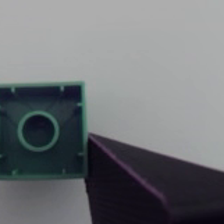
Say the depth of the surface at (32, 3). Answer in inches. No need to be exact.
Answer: 5 in
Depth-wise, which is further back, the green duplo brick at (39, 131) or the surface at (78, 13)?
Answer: The surface at (78, 13)
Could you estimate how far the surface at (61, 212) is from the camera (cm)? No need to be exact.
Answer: 12 cm
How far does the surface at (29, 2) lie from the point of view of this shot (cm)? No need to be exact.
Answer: 13 cm
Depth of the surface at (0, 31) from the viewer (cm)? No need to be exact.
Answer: 13 cm
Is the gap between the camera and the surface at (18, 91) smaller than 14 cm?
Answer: Yep
